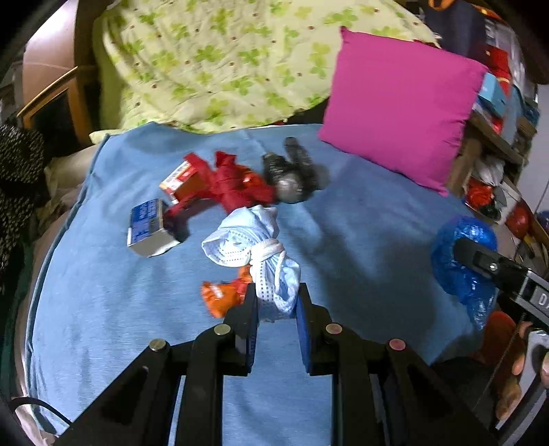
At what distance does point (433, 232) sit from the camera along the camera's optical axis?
0.298 metres

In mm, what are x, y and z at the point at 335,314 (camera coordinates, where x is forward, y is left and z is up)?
(203, -64, -82)

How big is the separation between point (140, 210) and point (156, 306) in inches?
6.45

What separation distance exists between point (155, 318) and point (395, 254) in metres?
0.318

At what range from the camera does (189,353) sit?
2.69 inches

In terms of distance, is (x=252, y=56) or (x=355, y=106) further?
(x=252, y=56)

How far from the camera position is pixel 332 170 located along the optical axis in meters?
0.406

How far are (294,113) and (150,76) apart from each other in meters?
0.645

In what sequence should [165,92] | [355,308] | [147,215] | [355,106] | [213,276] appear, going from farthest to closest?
[165,92] → [355,106] → [147,215] → [213,276] → [355,308]

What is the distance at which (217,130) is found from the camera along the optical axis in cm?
69.3

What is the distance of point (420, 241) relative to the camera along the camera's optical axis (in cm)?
27.7

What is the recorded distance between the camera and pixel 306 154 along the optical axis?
0.307 metres

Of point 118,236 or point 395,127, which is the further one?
point 395,127

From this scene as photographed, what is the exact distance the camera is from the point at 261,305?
0.110 meters

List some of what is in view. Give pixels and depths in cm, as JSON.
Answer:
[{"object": "blue blanket", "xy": [360, 240], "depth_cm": 27.6}, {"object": "knotted face mask", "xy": [254, 247], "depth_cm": 12.2}]

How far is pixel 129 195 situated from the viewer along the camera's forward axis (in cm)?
36.8

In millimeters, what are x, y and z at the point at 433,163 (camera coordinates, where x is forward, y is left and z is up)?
(347, -353, 161)

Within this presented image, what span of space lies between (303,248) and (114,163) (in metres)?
0.554
